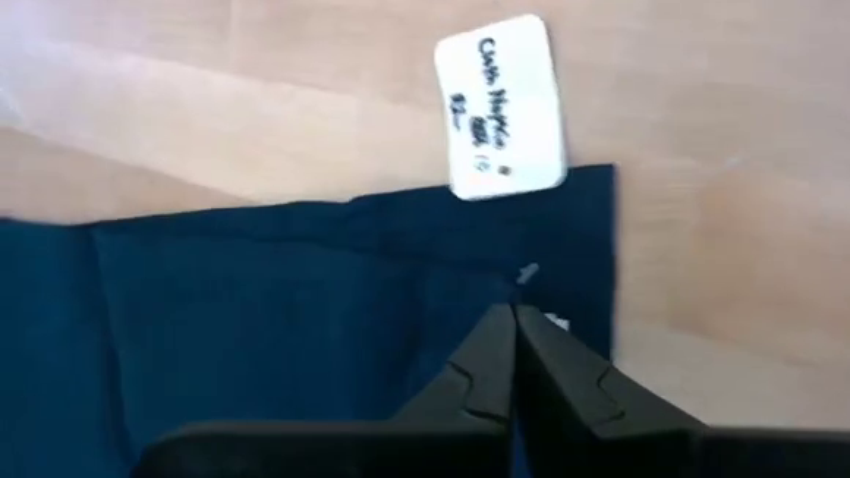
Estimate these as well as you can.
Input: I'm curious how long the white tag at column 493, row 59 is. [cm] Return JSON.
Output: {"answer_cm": 5.0}
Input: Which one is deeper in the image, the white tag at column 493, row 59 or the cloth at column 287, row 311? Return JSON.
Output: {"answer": "cloth"}
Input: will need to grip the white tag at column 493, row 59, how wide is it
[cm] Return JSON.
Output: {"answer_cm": 3.5}
